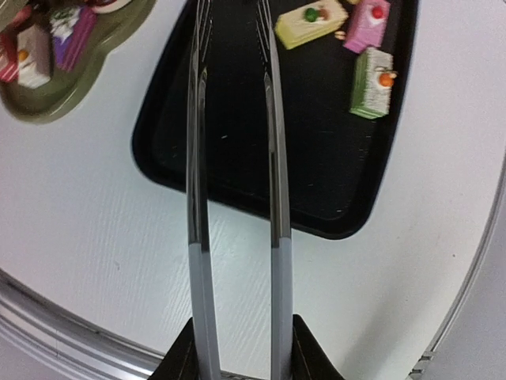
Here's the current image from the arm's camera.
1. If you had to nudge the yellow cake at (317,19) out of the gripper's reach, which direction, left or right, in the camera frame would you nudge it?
right
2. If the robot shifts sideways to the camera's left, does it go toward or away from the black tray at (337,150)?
away from
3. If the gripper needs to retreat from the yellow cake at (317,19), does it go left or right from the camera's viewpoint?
left
